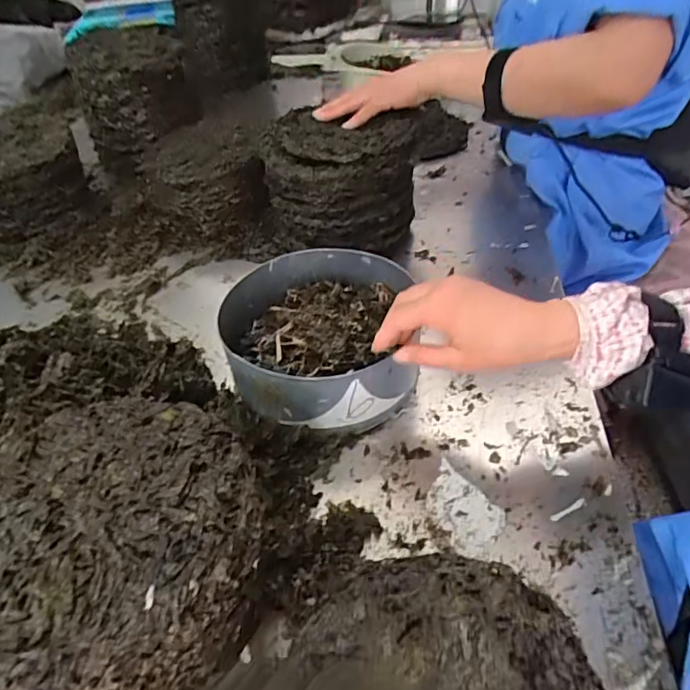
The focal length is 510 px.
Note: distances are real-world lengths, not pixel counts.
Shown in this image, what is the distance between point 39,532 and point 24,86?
1.502m

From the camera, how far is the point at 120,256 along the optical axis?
76.0 cm

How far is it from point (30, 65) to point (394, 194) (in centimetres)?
123.3

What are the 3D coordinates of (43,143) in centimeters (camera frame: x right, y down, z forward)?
(-46.8, -31.3, 80.0)

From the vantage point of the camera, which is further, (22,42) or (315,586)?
(22,42)

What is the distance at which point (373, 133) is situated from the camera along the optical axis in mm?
693

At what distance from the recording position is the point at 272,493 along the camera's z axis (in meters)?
0.445

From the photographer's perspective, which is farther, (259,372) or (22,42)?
(22,42)

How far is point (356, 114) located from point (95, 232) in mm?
446

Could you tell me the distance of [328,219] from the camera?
68.6 cm

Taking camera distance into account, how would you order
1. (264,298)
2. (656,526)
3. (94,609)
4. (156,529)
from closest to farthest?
(94,609)
(156,529)
(656,526)
(264,298)

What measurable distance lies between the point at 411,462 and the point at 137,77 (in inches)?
30.98

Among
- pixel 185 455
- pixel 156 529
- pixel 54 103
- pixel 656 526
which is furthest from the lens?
pixel 54 103

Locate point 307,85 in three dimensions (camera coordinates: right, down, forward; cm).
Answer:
(-11.2, -77.3, 153.3)

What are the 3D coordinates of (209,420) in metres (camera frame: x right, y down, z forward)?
(-0.100, 0.056, 0.379)

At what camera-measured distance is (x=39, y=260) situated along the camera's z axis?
2.479 feet

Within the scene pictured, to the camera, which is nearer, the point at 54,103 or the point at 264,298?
the point at 264,298

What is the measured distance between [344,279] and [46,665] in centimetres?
44.4

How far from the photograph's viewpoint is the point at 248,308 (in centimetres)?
57.2

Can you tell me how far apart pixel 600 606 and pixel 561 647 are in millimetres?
80

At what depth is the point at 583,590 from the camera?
38.9 centimetres

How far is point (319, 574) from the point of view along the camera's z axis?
40.0cm

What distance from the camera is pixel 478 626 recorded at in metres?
0.331
